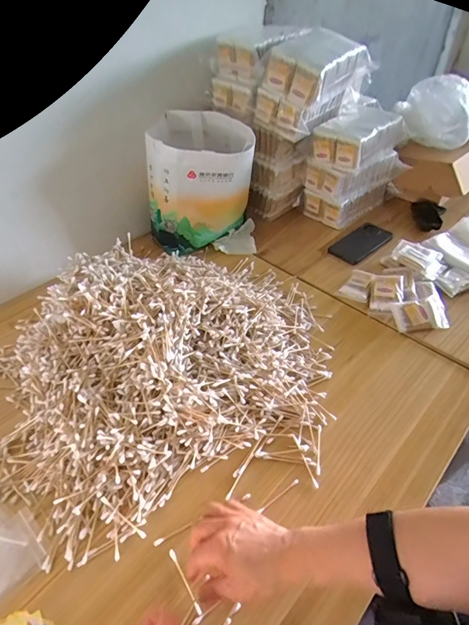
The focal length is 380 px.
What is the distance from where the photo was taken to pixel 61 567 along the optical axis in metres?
0.46

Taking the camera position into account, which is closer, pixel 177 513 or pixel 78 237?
pixel 177 513

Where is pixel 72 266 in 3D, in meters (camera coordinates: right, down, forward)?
(-0.313, -0.089, 0.728)

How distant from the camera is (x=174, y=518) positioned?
1.613 feet

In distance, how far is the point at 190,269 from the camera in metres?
0.75

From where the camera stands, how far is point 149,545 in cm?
47.0

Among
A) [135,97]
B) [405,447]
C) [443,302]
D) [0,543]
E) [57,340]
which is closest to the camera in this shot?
[0,543]

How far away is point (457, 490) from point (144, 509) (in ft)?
2.49

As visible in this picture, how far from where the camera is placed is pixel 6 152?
73.1 centimetres

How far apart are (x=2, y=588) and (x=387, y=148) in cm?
103.8

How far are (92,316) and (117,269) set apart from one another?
0.12 m

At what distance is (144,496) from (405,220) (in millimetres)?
876

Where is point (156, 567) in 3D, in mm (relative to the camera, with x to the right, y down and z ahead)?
(-94, 309, 456)

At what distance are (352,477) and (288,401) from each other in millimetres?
138

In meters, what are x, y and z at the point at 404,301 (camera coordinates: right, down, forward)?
(0.330, -0.022, 0.732)

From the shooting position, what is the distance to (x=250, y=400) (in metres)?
0.59

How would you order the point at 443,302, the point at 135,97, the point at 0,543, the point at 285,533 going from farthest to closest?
the point at 135,97 > the point at 443,302 > the point at 0,543 > the point at 285,533

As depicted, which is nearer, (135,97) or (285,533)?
(285,533)

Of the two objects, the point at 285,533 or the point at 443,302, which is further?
the point at 443,302

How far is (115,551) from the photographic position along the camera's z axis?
0.47 metres

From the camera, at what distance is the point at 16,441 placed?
566 mm

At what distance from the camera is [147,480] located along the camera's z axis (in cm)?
51.9

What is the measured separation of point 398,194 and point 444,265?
296 millimetres
